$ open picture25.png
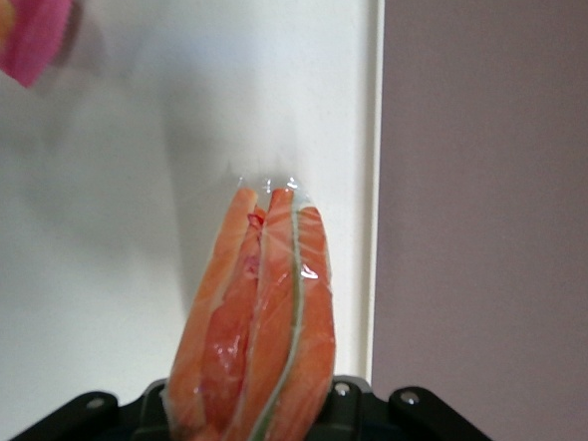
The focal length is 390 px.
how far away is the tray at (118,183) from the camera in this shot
Roughly 19.6 centimetres.
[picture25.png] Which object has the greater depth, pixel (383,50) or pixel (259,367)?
Pixel (383,50).
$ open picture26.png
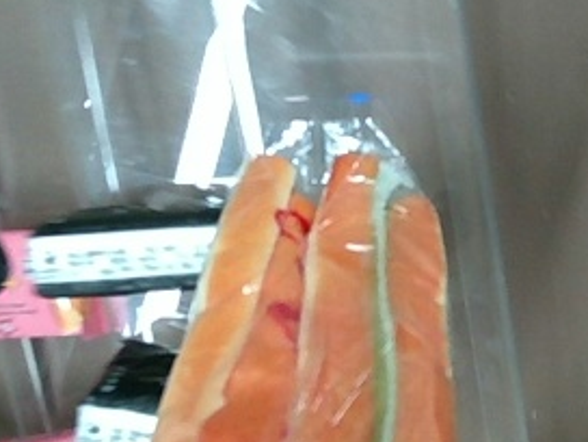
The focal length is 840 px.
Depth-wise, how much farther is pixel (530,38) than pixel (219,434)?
Roughly 28.5 centimetres.
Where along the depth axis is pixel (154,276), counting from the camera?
Roughly 29.1 centimetres.
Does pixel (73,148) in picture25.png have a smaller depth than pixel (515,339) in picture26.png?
Yes.
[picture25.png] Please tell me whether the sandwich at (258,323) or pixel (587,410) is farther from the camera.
Pixel (587,410).
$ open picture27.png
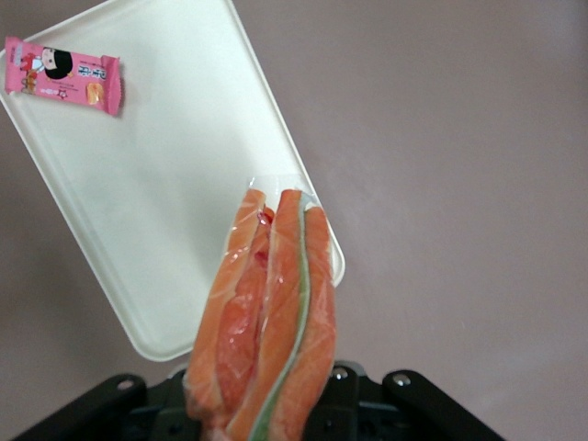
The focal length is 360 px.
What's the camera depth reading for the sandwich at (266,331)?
Roughly 10.5 centimetres.
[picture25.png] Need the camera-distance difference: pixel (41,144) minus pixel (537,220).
Roughly -5.5 centimetres.
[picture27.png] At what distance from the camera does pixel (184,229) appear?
Roughly 40.6 centimetres.
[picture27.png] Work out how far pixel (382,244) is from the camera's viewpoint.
Roughly 41.8 centimetres.
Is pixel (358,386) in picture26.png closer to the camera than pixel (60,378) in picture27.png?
Yes.
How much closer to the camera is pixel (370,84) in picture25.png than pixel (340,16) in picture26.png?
20.2 centimetres.
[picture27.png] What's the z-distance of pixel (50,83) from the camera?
Roughly 35.1 centimetres.
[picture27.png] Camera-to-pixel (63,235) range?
Roughly 40.5 centimetres.
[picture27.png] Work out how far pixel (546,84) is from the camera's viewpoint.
Roughly 40.1 centimetres.
